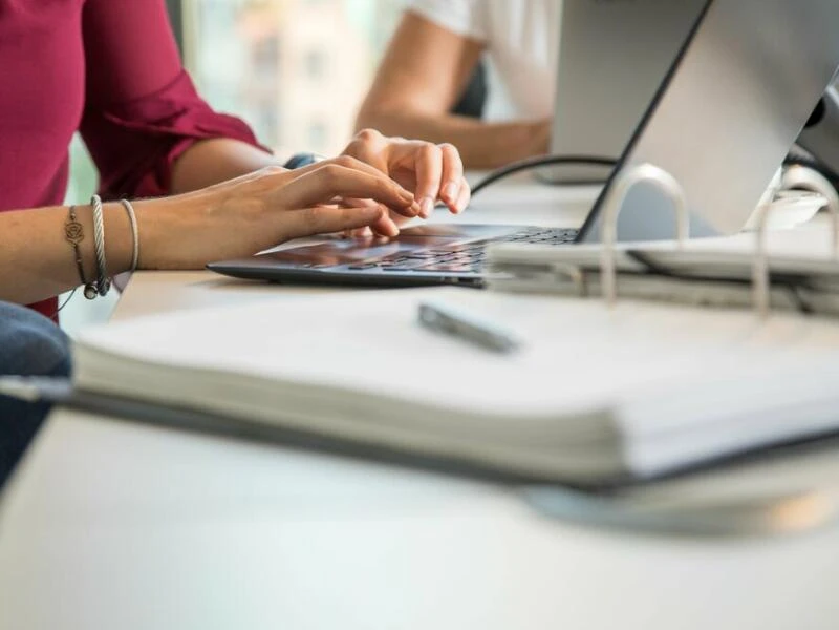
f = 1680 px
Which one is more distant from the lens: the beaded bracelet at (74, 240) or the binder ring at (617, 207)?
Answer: beaded bracelet
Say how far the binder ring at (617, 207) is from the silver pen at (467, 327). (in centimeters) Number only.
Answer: 9.8
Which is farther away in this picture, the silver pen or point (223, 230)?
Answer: point (223, 230)
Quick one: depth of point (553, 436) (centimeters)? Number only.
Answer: 72.9
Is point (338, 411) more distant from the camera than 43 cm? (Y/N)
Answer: Y
